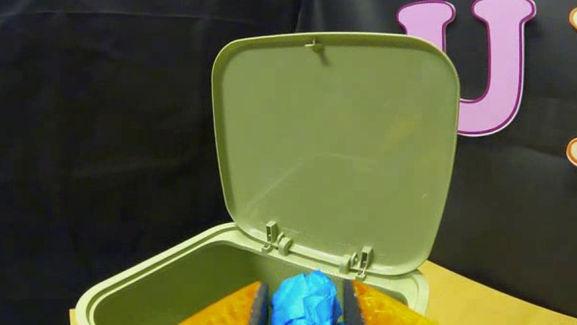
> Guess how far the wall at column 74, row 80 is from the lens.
Around 0.584 m
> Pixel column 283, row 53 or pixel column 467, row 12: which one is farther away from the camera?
Pixel column 467, row 12
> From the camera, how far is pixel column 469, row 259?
Around 0.591 m
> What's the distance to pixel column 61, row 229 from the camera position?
Around 0.653 m
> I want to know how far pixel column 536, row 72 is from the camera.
Around 0.409 m
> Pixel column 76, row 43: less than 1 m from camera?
Yep
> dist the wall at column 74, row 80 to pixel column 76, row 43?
Around 0.104 m
